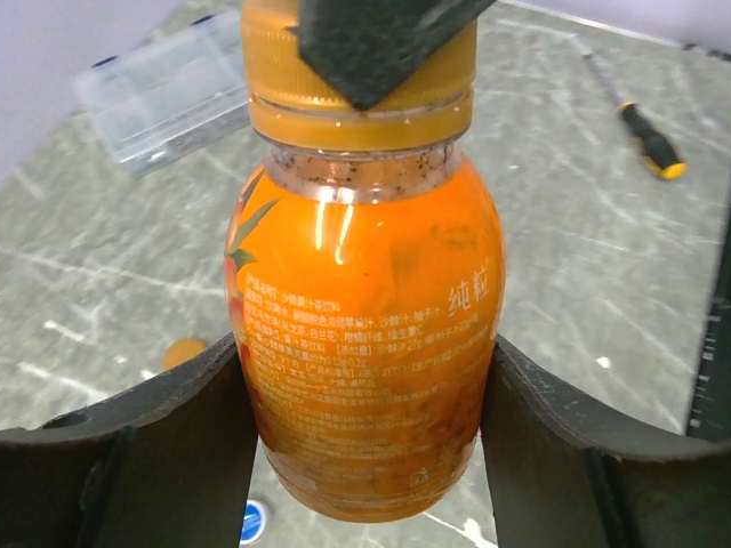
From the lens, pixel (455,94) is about 81 millimetres away.
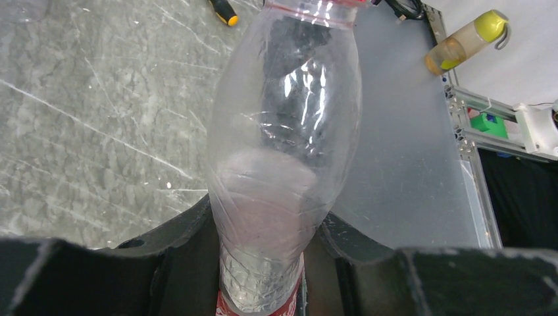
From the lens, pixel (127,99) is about 401 millimetres away.
